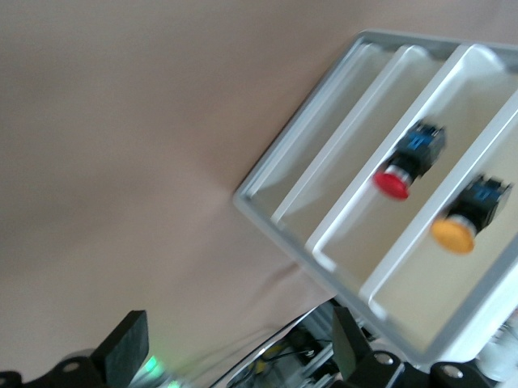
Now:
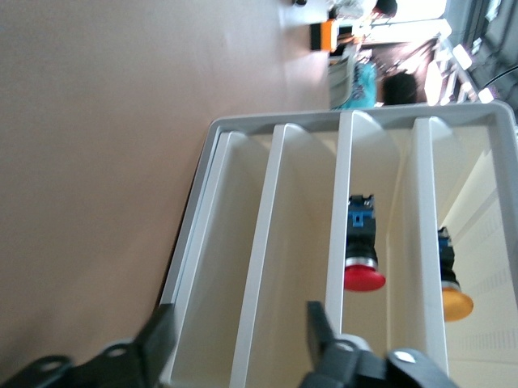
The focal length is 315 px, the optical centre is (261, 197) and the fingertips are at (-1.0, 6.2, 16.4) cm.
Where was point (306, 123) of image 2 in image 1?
[433, 49]
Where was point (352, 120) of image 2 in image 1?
[465, 54]
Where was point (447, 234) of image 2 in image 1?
[506, 192]
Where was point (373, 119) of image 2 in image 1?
[496, 58]
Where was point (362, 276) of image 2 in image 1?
[390, 184]
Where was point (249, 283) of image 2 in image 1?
[315, 159]
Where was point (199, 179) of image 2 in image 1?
[324, 79]
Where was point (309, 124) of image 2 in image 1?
[436, 51]
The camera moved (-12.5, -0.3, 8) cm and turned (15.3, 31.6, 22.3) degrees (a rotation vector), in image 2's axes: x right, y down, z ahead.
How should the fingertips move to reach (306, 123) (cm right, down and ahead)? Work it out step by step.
Same point in image 1: (433, 49)
Lens distortion: small
With the camera's turn undone = (433, 49) rotated by (-15.3, -31.6, -22.3) degrees = (201, 136)
Parallax in x = 201 - 306 = -105 px
Pixels from centre = 201 - 261 = -60 px
Depth = (focal length · move right - pixels from centre · move ahead) / parallax = (315 · (-12.5) - (-60) · 8) / (-105) = (-3937.5 - (-480)) / (-105) = -3457.5 / (-105) = 32.9 cm
Right of the camera = (x - centre x) · depth / focal length = (306 - 261) · 32.9 / 315 = 4.7 cm
Down from the camera = (y - centre y) · depth / focal length = (123 - 197) · 32.9 / 315 = -7.7 cm
From the fingertips = (right, down, depth) - fingertips = (4.7, -7.7, 32.9) - (-1.0, 6.2, 16.4) = (5.7, -13.9, 16.5) cm
Between the fingers? no
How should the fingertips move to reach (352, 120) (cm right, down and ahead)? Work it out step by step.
Same point in image 1: (465, 54)
Lens distortion: small
With the camera's turn undone = (465, 54) rotated by (-15.3, -31.6, -22.3) degrees = (225, 135)
Parallax in x = 225 - 352 = -127 px
Pixels from centre = 225 - 261 = -36 px
Depth = (focal length · move right - pixels from centre · move ahead) / parallax = (315 · (-12.5) - (-36) · 8) / (-127) = (-3937.5 - (-288)) / (-127) = -3649.5 / (-127) = 28.7 cm
Right of the camera = (x - centre x) · depth / focal length = (352 - 261) · 28.7 / 315 = 8.3 cm
Down from the camera = (y - centre y) · depth / focal length = (120 - 197) · 28.7 / 315 = -7.0 cm
From the fingertips = (right, down, depth) - fingertips = (8.3, -7.0, 28.7) - (-1.0, 6.2, 16.4) = (9.3, -13.2, 12.3) cm
Between the fingers? no
